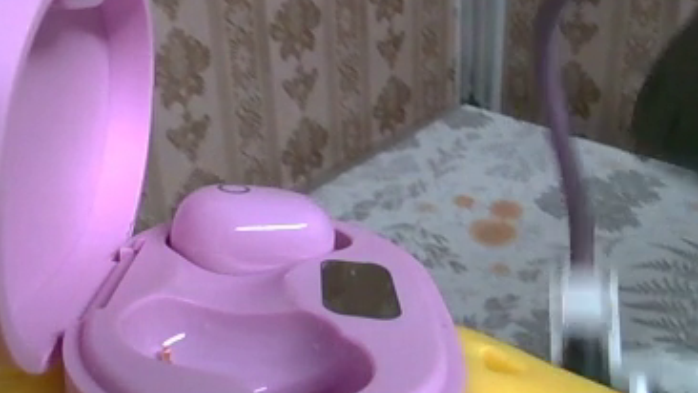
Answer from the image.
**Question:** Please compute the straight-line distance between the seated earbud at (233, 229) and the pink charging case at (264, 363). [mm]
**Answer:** 19 mm

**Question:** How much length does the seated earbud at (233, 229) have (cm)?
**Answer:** 2.1 cm

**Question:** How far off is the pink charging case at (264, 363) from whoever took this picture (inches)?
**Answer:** 2.9 in

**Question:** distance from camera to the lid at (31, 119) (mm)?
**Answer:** 81 mm

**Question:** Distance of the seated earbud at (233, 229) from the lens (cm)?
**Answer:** 8.9 cm

